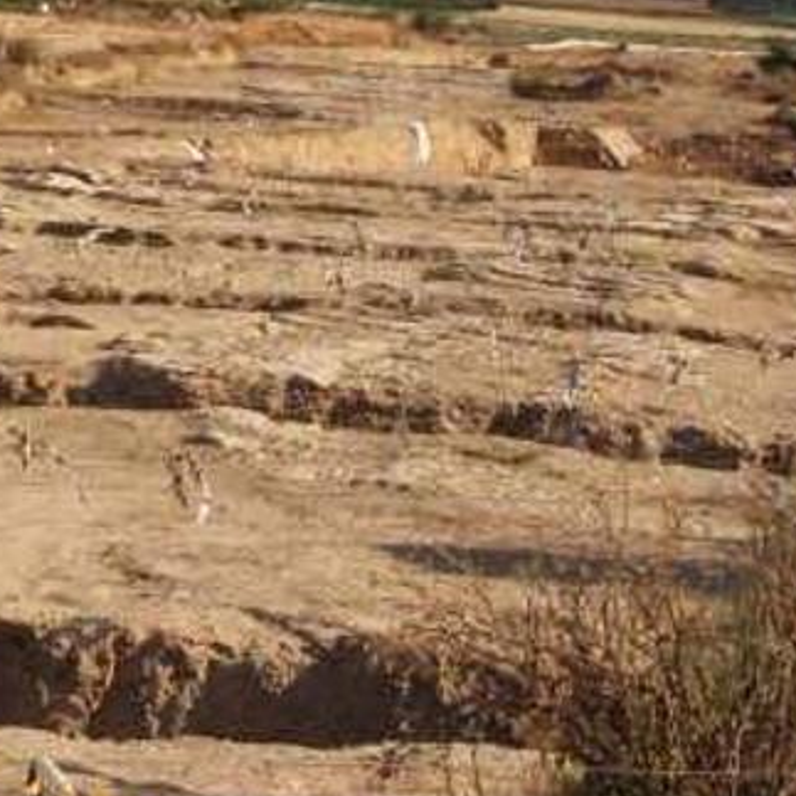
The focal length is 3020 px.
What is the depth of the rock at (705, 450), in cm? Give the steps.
Edge pixels: (665, 434), (757, 457)
Physical size: about 33.5 cm
Size in the image = sqrt((757 - 665)^2 + (457 - 434)^2) = 95 px
Distance = focal length * physical size / size in the image = 3020 * 33.5 / 95 = 1064.9 cm
